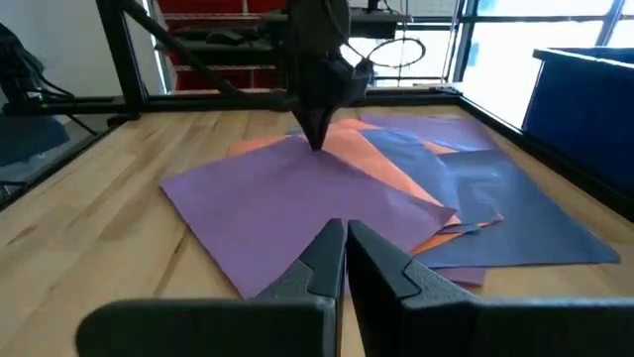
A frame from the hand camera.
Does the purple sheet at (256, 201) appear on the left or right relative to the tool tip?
Left
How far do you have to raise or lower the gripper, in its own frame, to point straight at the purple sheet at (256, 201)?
Down: 10.8 cm
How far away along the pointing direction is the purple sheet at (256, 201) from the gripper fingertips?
Approx. 26.4 cm
